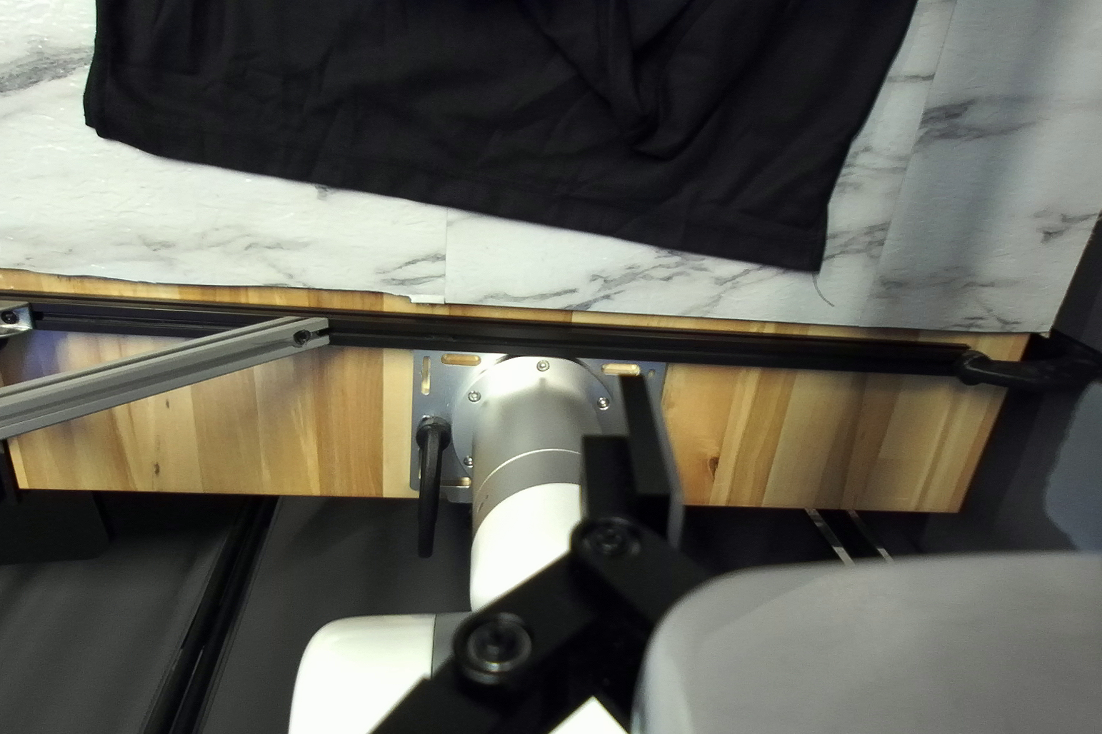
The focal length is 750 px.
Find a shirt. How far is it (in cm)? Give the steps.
Position in the image: (452, 113)
Edges: (100, 135), (855, 135)
Size in the image = 855 - 100 = 755 px
Real size ≈ 47.0 cm
Depth = focal length · real size / size in the image = 750 · 47.0 / 755 = 46.7 cm
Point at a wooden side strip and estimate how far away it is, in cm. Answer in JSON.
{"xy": [238, 413], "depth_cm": 55.6}
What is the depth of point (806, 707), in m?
0.067
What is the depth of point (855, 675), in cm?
6.8
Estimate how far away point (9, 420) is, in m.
0.378
